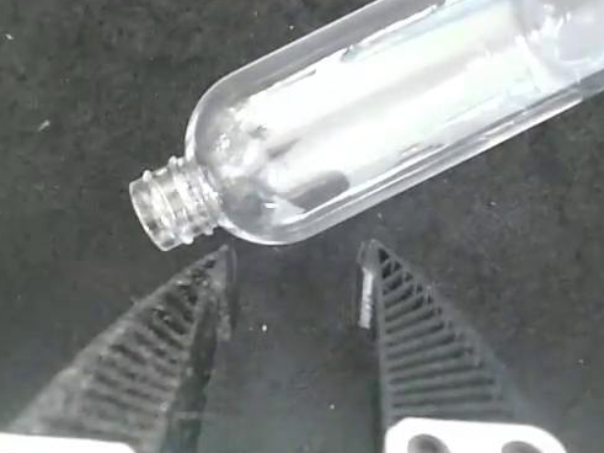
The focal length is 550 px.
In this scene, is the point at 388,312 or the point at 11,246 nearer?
the point at 388,312

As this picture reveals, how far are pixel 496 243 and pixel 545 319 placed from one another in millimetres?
27

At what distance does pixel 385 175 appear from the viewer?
0.12 meters

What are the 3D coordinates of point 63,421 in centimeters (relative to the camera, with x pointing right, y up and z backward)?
(-3.5, -2.9, -8.4)

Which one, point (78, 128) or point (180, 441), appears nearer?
point (180, 441)

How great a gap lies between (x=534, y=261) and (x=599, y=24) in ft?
0.23

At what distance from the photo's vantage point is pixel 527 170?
156 mm

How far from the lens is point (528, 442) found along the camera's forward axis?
0.08m

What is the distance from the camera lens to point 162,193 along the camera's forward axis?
122mm

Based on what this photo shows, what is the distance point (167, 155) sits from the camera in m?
0.15

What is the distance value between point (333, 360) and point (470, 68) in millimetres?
86

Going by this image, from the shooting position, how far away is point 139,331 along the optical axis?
4.07 inches

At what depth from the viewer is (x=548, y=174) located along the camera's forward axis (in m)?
0.16

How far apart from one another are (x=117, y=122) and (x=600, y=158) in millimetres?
134

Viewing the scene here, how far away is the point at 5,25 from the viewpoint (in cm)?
13.9

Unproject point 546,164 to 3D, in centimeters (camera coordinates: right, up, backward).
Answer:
(6.9, 1.8, -15.7)

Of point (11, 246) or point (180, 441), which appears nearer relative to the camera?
point (180, 441)

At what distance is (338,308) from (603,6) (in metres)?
0.10

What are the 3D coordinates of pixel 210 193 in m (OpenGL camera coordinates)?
(-0.020, 0.007, -0.120)

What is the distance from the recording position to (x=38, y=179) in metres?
0.14
